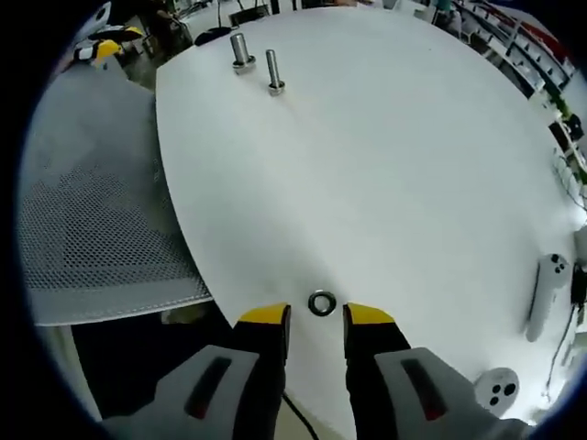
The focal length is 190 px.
What's the minimum gripper opening that fits around the small metal washer near (323, 303)? Tell me briefly.
Answer:
About 2.0cm.
Kindly provide the distance between the small metal washer near (323, 303) and the thinner stud near (273, 72). Tell me briefly.
Answer:
Somewhere around 23.0cm.
So how far away from us is the thinner stud near (273, 72) in this picture? Tell me briefly.
Answer:
I'd say 16.5cm.
Which one is less deep in the scene, the small metal washer near (323, 303) or the white table near (385, 156)? Tell me briefly.
Answer:
Pretty sure it's the small metal washer.
